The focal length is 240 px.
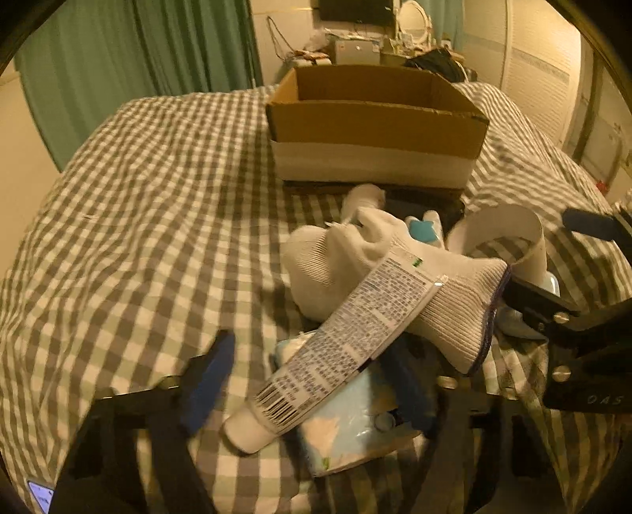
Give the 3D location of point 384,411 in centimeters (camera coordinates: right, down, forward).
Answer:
(3.4, 6.2, 9.0)

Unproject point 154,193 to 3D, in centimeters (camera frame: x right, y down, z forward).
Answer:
(-14.6, -7.5, 19.3)

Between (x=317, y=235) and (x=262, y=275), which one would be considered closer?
(x=317, y=235)

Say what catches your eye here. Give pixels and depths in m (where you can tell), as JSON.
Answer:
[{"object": "white tube", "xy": [336, 348], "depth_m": 0.091}, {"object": "white sock", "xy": [464, 290], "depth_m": 0.098}, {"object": "open cardboard box", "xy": [375, 119], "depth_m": 0.178}, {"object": "cardboard tape ring", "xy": [502, 233]}, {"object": "blue tissue pack", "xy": [356, 419], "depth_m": 0.087}]

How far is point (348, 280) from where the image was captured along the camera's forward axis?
12.5 centimetres

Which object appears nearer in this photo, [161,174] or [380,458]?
[380,458]

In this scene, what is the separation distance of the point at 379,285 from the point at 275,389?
62 millimetres

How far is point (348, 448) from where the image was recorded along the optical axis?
7.9 centimetres

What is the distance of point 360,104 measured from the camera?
0.553 feet

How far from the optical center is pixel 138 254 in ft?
0.456

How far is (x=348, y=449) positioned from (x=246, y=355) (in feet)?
0.230

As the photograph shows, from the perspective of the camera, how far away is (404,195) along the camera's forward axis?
0.652 ft

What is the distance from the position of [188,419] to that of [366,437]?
0.070 metres

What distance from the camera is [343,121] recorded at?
0.606ft

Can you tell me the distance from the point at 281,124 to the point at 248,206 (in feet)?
0.302

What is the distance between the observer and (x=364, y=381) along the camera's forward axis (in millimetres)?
100

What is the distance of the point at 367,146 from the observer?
203 millimetres

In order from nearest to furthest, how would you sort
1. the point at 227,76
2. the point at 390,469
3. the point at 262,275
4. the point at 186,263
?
the point at 390,469 → the point at 186,263 → the point at 262,275 → the point at 227,76
